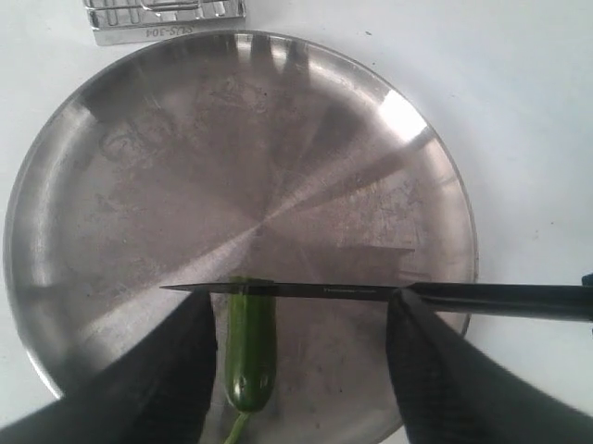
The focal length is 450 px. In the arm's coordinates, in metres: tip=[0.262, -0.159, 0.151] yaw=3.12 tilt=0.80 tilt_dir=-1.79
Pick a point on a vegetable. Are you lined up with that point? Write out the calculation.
Vegetable: at (251, 355)
Where the gripper would land, going straight down: (251, 361)
Gap right in the picture ≈ 0.000 m
Gap up in the picture ≈ 0.002 m
Picture right, in the arm's axes = (cos(yaw), sin(yaw)) = (cos(3.12), sin(3.12)) = (-1.000, 0.022)
Picture up, in the arm's axes = (-sin(yaw), cos(yaw)) = (-0.022, -1.000)
Move = gap right · picture right + gap up · picture up = 0.000 · (-1.000, 0.022) + 0.002 · (-0.022, -1.000) = (0.000, -0.002) m
Goal = tip + move = (0.262, -0.159) + (0.000, -0.002) = (0.262, -0.161) m
Distance to move = √(0.000² + (-0.002)²) = 0.002 m
Lined up (within 0.02 m)? 0.002 < 0.02, so yes
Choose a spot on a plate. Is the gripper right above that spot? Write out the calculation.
Plate: at (112, 129)
Where the gripper would land, going straight down: (251, 361)
Gap right in the picture ≈ -0.089 m
Gap up in the picture ≈ 0.134 m
Picture right, in the arm's axes = (cos(yaw), sin(yaw)) = (cos(3.12), sin(3.12)) = (-1.000, 0.022)
Picture up, in the arm's axes = (-sin(yaw), cos(yaw)) = (-0.022, -1.000)
Move = gap right · picture right + gap up · picture up = -0.089 · (-1.000, 0.022) + 0.134 · (-0.022, -1.000) = (0.086, -0.136) m
Goal = tip + move = (0.262, -0.159) + (0.086, -0.136) = (0.348, -0.295) m
Distance to move = √(0.086² + (-0.136)²) = 0.161 m
Lined up (within 0.02 m)? 0.161 ≥ 0.02, so no
